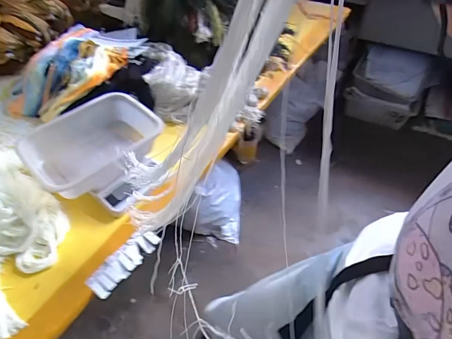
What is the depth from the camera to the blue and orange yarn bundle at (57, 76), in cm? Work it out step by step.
Opposite edges: (12, 115), (118, 39)
Real size across the line of sight ≈ 37.9 cm
Size in pixels = √((118 - 12)² + (115 - 39)²) = 130 px
Focal length ≈ 340 px
Distance from the camera = focal length · real size / size in pixels = 340 · 37.9 / 130 = 99.1 cm
